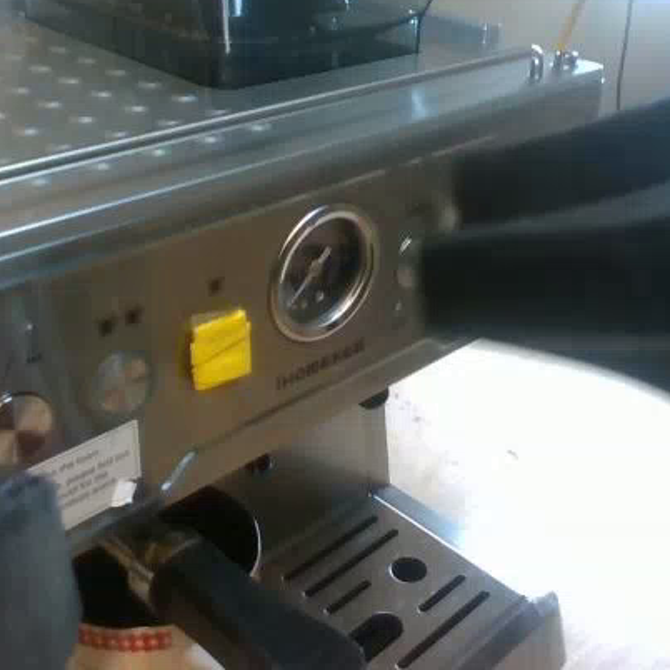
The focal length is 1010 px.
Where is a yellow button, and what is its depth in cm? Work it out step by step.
Location: (220, 349)
Opposite edges: (220, 312), (220, 384)
Apparent span = 384 − 312 = 72 px
Real span ≈ 2.1 cm
Depth = focal length × real span / apparent span = 1010 × 2.1 / 72 = 29.5 cm
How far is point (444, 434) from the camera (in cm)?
72.3
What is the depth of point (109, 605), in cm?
36.2
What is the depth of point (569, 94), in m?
0.374
